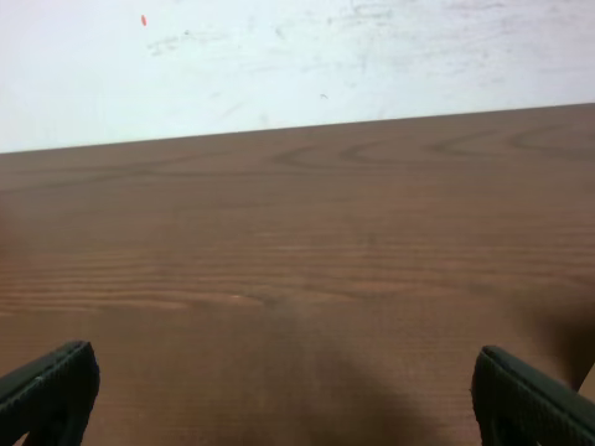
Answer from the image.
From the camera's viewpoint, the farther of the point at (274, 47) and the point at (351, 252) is the point at (274, 47).
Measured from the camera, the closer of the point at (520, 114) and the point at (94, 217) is the point at (94, 217).
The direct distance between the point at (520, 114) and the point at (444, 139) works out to 0.132m.
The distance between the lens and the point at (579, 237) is 0.356m.
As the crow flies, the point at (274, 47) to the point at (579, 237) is 0.409m.
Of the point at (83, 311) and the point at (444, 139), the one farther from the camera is the point at (444, 139).
